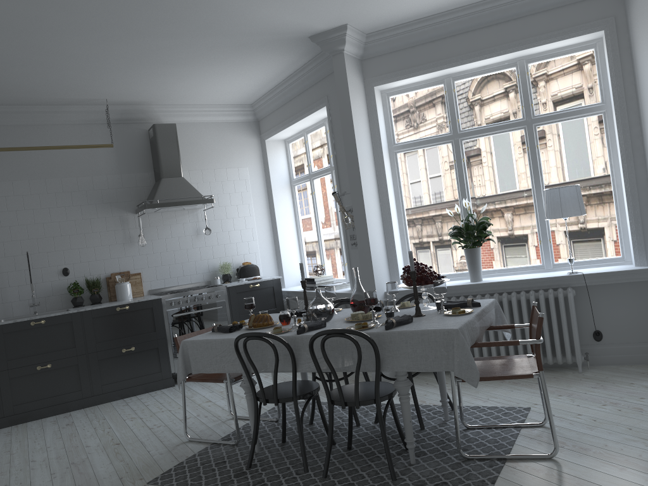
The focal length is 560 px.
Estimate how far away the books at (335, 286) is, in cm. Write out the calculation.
Edges: (317, 287), (349, 285)
Physical size: about 37.5 cm
Size in pixels = sqrt((349 - 317)^2 + (287 - 285)^2) = 32 px
Distance from the camera = focal length * physical size / size in pixels = 560 * 37.5 / 32 = 656.2 cm
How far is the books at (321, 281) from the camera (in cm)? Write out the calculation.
Edges: (306, 281), (334, 280)
Physical size: about 35.1 cm
Size in pixels = sqrt((334 - 306)^2 + (281 - 280)^2) = 28 px
Distance from the camera = focal length * physical size / size in pixels = 560 * 35.1 / 28 = 702.0 cm
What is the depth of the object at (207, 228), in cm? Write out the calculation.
Edges: (206, 211), (206, 235)
Physical size: about 31.1 cm
Size in pixels = 235 - 211 = 24 px
Distance from the camera = focal length * physical size / size in pixels = 560 * 31.1 / 24 = 725.7 cm
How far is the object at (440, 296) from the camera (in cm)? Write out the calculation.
Edges: (439, 279), (439, 313)
Physical size: about 22.2 cm
Size in pixels = 313 - 279 = 34 px
Distance from the camera = focal length * physical size / size in pixels = 560 * 22.2 / 34 = 365.6 cm
